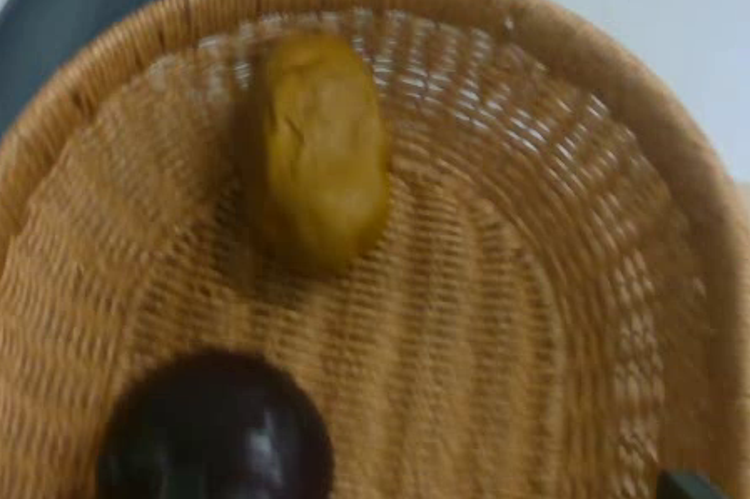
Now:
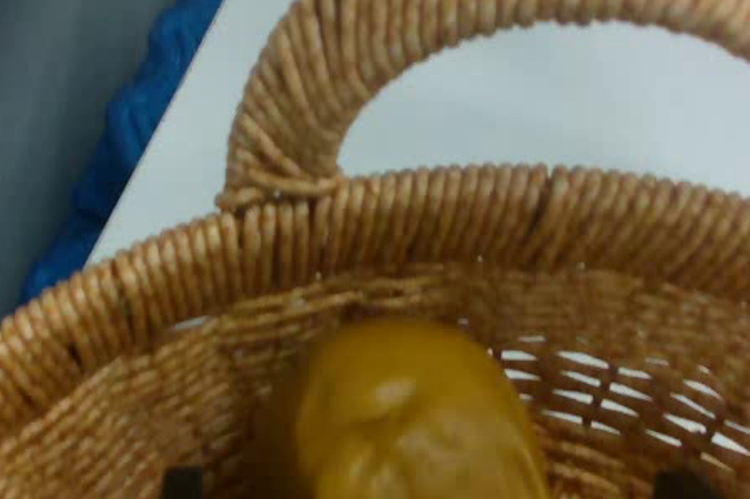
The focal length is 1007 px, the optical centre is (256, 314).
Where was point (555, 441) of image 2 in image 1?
[395, 123]
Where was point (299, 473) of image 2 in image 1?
[265, 90]
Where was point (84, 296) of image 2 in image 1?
[168, 5]
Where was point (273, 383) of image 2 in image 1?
[253, 75]
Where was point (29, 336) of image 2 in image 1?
[142, 21]
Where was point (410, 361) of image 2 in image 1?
[318, 44]
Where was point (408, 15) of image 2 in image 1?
out of view
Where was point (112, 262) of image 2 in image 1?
out of view
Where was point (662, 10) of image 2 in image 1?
out of view
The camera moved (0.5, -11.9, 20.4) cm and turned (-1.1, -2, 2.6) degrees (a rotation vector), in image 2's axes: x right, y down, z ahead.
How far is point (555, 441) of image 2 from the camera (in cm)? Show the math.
Same point in image 1: (395, 123)
Lens distortion: small
Without the rotation = (395, 123) rotated by (1.1, 2, -2.6) degrees = (422, 95)
Disparity in y = 95 - 441 = -346 px
Pixels from centre = 95 - 314 = -219 px
Depth = (focal length · move down - pixels from centre · move ahead) / disparity = (1007 · (-11.9) - (-219) · 20.4) / (-346) = (-11983.3 - (-4467.6)) / (-346) = -7515.7 / (-346) = 21.7 cm
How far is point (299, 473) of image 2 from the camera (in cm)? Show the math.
Same point in image 1: (265, 90)
Lens distortion: small
Without the rotation = (265, 90) rotated by (1.1, 2, -2.6) degrees = (290, 68)
Disparity in y = 68 - 473 = -405 px
Pixels from centre = 68 - 314 = -246 px
Depth = (focal length · move down - pixels from centre · move ahead) / disparity = (1007 · (-11.9) - (-246) · 20.4) / (-405) = (-11983.3 - (-5018.4)) / (-405) = -6964.9 / (-405) = 17.2 cm
